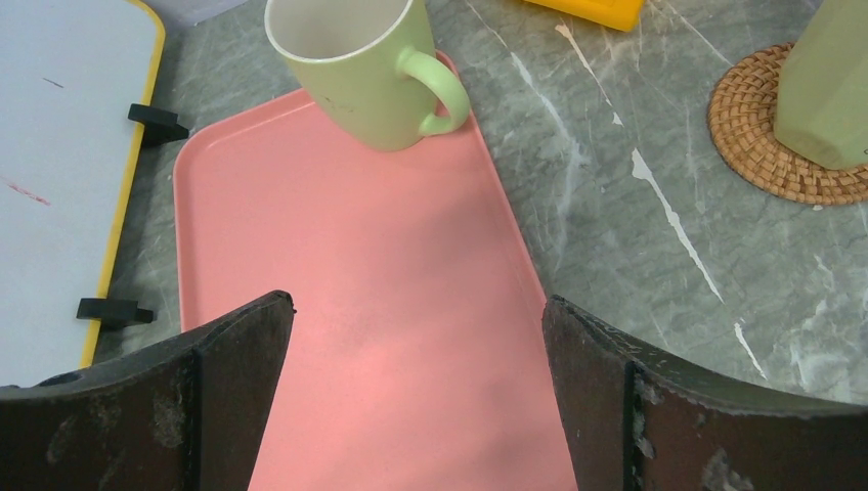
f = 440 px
Question: Assuming the gripper does not move, does the woven coaster located at <776, 169> need to slide leftward to line up with it?
Answer: Yes.

Question: what side of the pale green cup located at <378, 107> is the gripper on, horizontally speaking, in this image?
Answer: Right.

Question: What is the camera-frame offset (left/right, up/down, forward/back) of the pink tray located at <414, 409> relative to the woven coaster located at <776, 169>?
Answer: Left: 20.1 cm; down: 13.4 cm; forward: 0.3 cm.

